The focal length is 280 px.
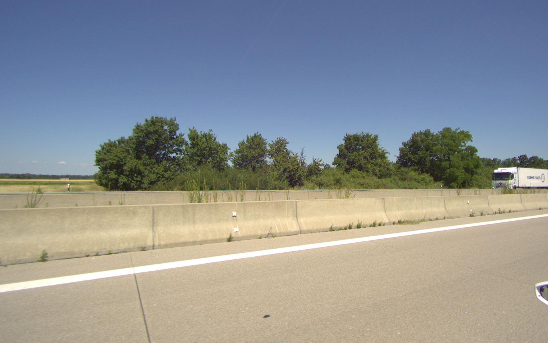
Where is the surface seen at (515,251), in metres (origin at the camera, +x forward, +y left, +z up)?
(5.86, -4.98, -1.56)

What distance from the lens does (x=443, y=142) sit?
187 feet

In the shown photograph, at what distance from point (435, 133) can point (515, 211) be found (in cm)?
5752

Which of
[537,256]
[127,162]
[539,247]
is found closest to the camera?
[537,256]

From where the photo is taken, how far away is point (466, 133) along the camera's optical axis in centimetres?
5864

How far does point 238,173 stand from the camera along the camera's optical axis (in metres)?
32.6

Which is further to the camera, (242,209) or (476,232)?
(476,232)

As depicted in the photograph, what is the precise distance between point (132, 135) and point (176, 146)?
15.6 feet

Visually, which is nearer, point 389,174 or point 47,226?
point 47,226

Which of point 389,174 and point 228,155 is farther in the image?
point 389,174

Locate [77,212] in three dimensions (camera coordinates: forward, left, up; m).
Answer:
(5.08, 3.58, -0.68)

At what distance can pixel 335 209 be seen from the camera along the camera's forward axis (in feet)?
26.8

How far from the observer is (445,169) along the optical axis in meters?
55.2

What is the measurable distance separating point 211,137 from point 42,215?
111 feet

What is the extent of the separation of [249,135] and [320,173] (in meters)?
13.3

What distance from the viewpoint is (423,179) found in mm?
53454

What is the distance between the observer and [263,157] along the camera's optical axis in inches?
1629

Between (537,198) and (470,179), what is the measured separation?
50972 mm

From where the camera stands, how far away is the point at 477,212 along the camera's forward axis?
12.0 metres

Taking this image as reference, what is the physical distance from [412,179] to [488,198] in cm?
4088

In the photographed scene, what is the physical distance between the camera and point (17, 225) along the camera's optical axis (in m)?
4.63

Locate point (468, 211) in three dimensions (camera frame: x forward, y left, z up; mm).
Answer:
(11681, -8002, -1502)

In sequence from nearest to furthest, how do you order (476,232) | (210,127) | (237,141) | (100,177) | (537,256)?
(537,256) → (476,232) → (100,177) → (210,127) → (237,141)
